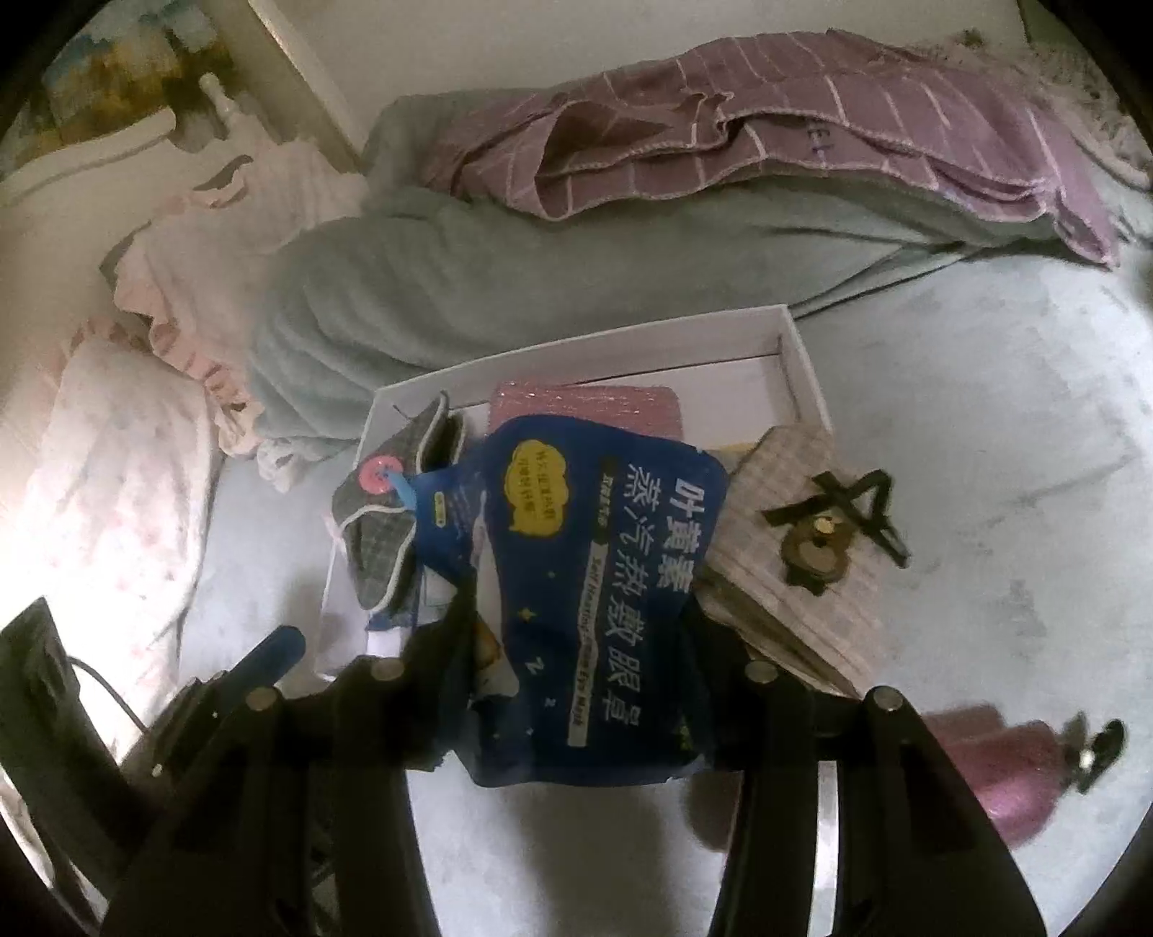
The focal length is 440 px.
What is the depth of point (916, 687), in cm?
12.9
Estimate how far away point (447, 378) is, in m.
0.274
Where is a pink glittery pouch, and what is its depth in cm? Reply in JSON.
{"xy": [650, 411], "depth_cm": 22.8}
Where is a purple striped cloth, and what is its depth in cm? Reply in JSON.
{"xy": [739, 135], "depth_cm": 18.7}
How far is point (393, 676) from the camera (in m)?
0.074
